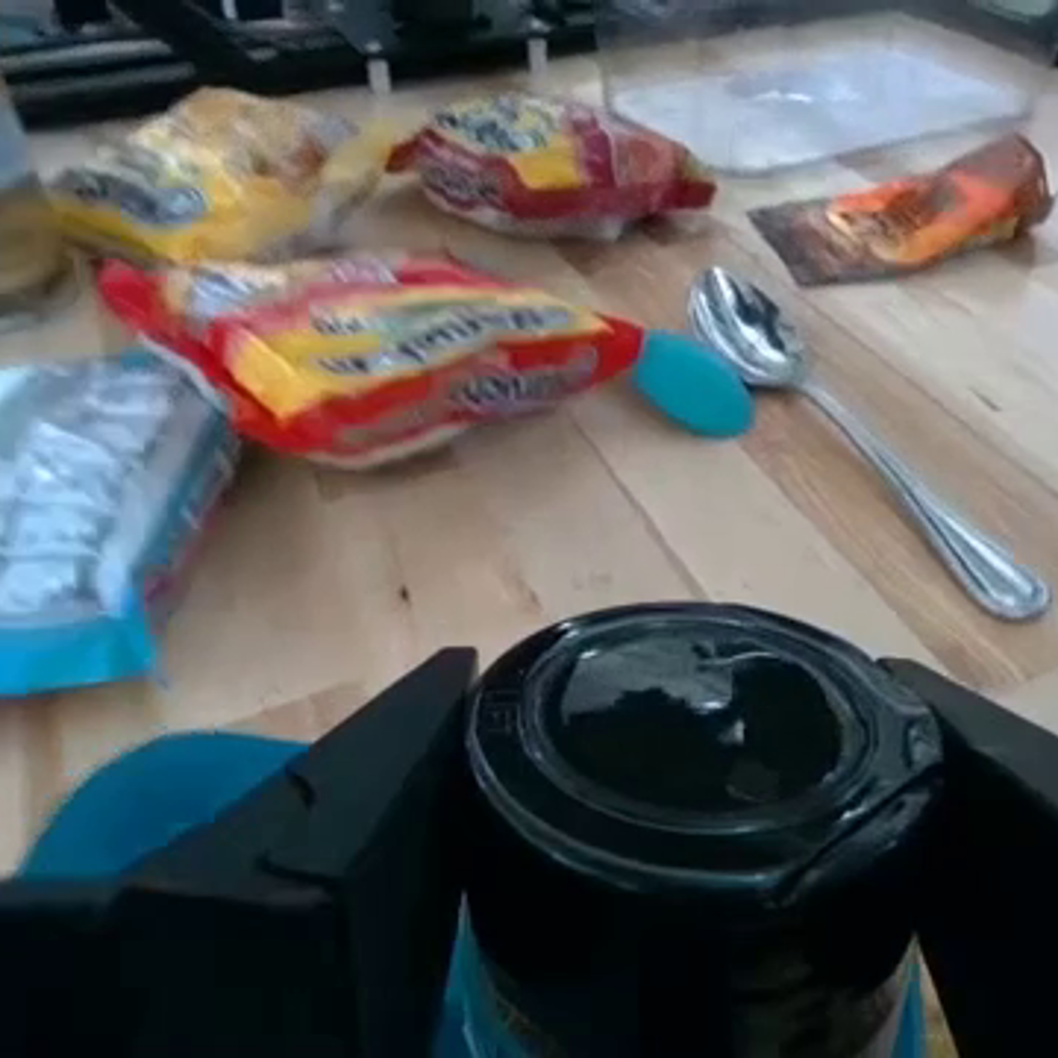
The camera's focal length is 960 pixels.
If the photo is revealed on screen with a downward wipe, which of the teal lid @ (697, 383) or the black lid @ (697, 733) shows up first? Return JSON. -> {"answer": "the teal lid"}
Does the black lid @ (697, 733) miss out on being the less distant of it and the teal lid @ (697, 383) from the lens? Return JSON. -> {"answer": "no"}
